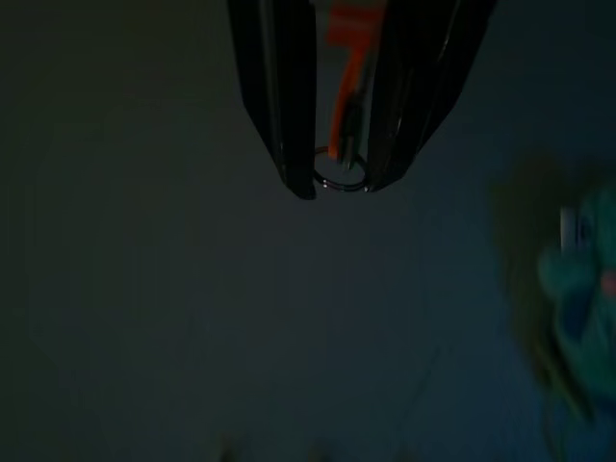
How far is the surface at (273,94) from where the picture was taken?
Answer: The surface at (273,94) sits about 7.4 cm away.
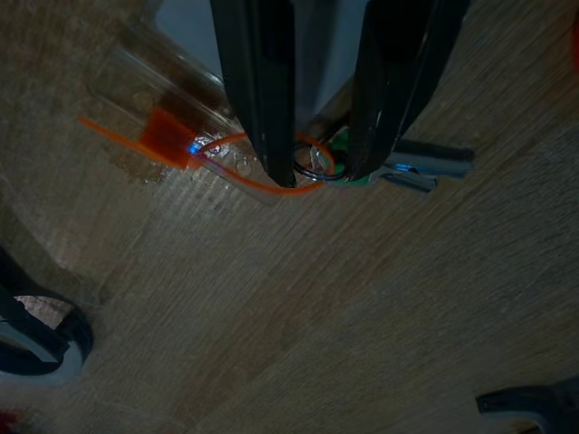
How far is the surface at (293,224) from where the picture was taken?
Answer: The surface at (293,224) sits about 14.8 cm away.
